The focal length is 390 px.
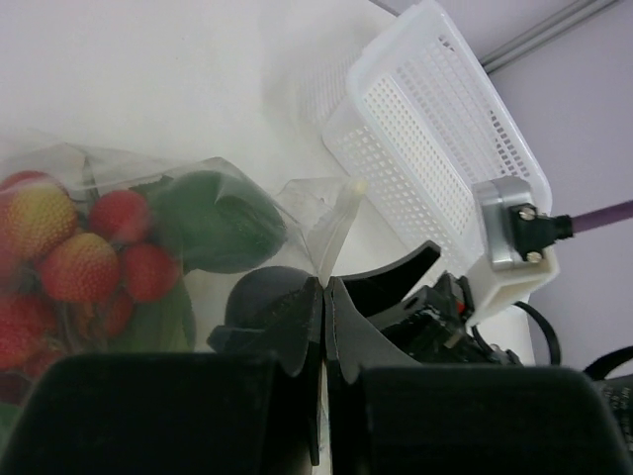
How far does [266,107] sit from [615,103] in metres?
0.579

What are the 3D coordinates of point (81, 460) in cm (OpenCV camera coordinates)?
(-1.9, 1.7, 3.0)

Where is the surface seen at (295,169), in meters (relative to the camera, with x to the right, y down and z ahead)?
(-0.029, -0.076, 0.431)

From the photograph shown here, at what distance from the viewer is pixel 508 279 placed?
174 mm

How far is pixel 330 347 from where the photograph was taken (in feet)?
0.270

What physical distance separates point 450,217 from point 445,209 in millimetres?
16

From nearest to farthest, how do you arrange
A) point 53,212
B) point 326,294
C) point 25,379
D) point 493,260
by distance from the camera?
point 326,294, point 493,260, point 25,379, point 53,212

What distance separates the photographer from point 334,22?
0.528 m

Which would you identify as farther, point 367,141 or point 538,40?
point 538,40

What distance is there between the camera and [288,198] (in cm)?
39.9

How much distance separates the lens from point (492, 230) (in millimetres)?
173

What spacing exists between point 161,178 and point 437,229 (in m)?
0.278

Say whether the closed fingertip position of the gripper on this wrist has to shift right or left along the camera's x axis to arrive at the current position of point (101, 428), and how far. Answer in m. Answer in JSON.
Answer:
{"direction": "left", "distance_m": 0.019}

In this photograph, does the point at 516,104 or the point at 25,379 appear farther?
the point at 516,104

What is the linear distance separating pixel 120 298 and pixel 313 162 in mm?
271

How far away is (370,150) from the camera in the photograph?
1.317 ft

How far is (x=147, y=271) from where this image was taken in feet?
0.808

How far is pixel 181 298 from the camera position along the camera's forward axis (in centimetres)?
26.1

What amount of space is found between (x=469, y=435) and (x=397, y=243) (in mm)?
483

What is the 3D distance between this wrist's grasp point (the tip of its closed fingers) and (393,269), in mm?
106

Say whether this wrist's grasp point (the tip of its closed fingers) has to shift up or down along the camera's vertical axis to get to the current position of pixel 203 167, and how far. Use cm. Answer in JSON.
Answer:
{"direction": "up", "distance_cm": 8.4}

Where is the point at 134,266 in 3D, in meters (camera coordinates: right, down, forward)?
(-0.118, 0.018, 0.243)

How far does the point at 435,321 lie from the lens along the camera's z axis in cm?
15.6

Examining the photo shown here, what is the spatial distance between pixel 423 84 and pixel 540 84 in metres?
0.316

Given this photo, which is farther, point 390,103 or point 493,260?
point 390,103

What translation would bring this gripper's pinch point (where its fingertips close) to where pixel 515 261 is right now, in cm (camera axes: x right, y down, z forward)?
(8.7, -0.9, 2.4)

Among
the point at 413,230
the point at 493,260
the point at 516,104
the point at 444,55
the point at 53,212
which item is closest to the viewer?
the point at 493,260
